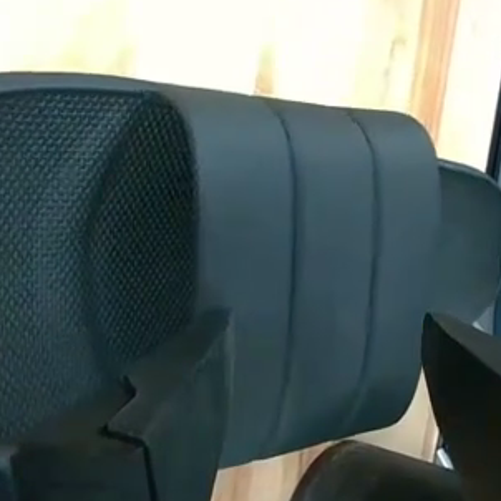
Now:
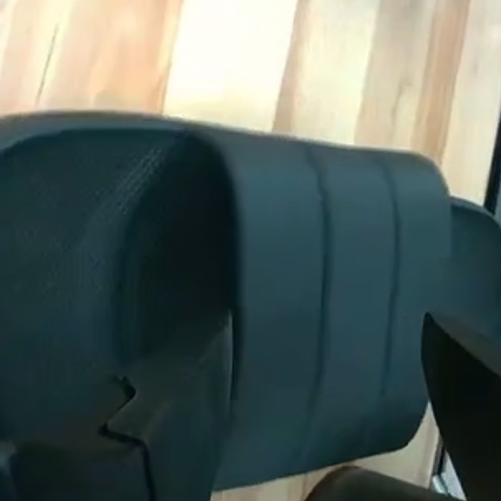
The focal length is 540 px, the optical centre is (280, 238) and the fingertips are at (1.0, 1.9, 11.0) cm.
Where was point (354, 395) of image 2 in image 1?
[333, 372]
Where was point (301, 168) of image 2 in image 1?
[270, 130]
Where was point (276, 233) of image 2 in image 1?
[240, 201]
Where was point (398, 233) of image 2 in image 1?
[379, 198]
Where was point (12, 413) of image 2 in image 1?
out of view
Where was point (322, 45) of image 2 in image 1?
[307, 1]
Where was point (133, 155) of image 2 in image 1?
[86, 118]
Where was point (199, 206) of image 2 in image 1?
[162, 168]
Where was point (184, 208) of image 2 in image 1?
[146, 171]
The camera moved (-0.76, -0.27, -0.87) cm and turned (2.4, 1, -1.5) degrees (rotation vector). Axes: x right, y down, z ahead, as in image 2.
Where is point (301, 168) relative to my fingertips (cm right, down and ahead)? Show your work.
Same point in image 1: (270, 130)
Lens distortion: small
With the camera's turn undone = (270, 130) rotated by (-2.4, -1, 1.5) degrees = (263, 153)
Shift in x = 263 - 301 = -38 px
Pixels from centre = 263 - 280 = -17 px
Depth = (focal length * move right - pixels from centre * move ahead) / shift = (540 * (-0.76) - (-17) * (-0.87)) / (-38) = (-410.4 - 14.79) / (-38) = -425.19 / (-38) = 11.2 cm
Right of the camera = (x - centre x) * depth / focal length = (301 - 280) * 11.2 / 540 = 0.4 cm
Down from the camera = (y - centre y) * depth / focal length = (168 - 238) * 11.2 / 540 = -1.5 cm
Offset = (right, down, depth) - fingertips = (0.4, -1.5, 11.2) - (1.0, 1.9, 11.0) = (-0.6, -3.4, 0.2) cm
Between the fingers? no
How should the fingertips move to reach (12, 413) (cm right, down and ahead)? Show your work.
Same point in image 1: out of view, so can't triangulate
Estimated depth ~ 10.9 cm
Right of the camera = (x - centre x) * depth / focal length = (12 - 280) * 10.9 / 540 = -5.4 cm
Down from the camera = (y - centre y) * depth / focal length = (413 - 238) * 10.9 / 540 = 3.5 cm
Offset = (right, down, depth) - fingertips = (-5.4, 3.5, 10.9) - (1.0, 1.9, 11.0) = (-6.4, 1.6, -0.1) cm
Between the fingers? no
